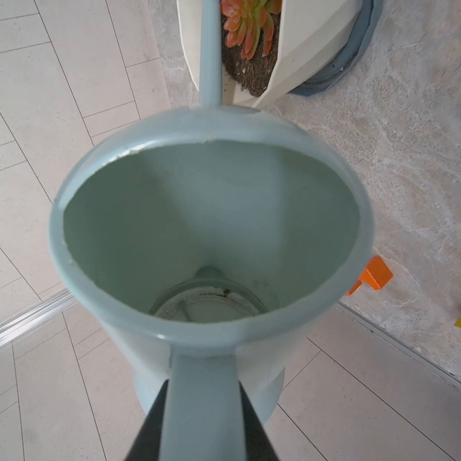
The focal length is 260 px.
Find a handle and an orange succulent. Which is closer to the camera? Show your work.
Handle: pixel (203, 433), depth ≈ 4.8 cm
Orange succulent: pixel (249, 15), depth ≈ 21.8 cm
Comparison: 4.8 < 21.8
Answer: handle
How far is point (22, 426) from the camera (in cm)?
45.4
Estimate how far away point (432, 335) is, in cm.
32.3
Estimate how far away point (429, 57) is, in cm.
21.5
